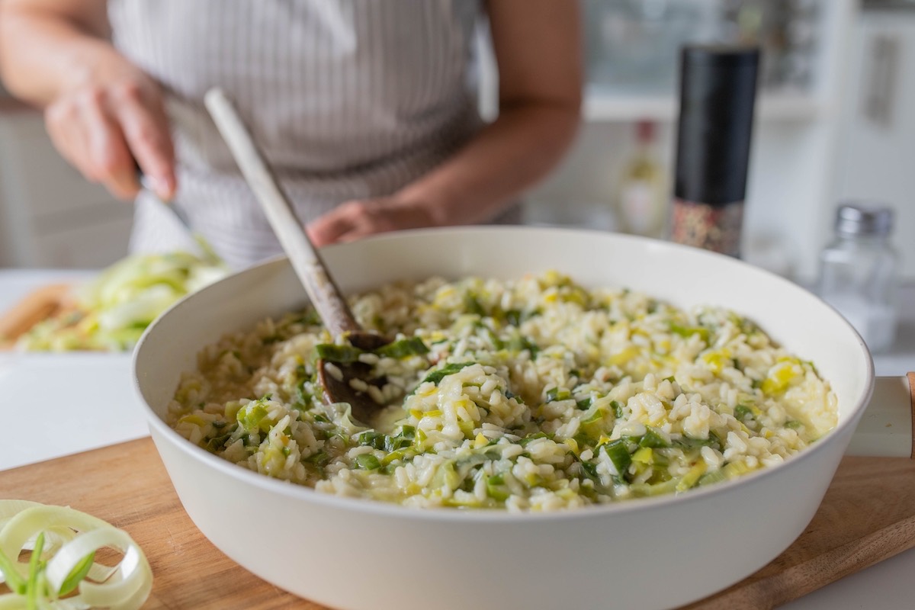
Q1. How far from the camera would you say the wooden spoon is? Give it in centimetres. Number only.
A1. 76.5

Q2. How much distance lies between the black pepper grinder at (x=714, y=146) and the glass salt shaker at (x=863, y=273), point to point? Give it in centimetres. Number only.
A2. 14.3

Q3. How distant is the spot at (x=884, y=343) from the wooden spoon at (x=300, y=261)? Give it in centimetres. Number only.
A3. 40.4

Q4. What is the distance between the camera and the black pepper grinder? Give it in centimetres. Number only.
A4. 87.9

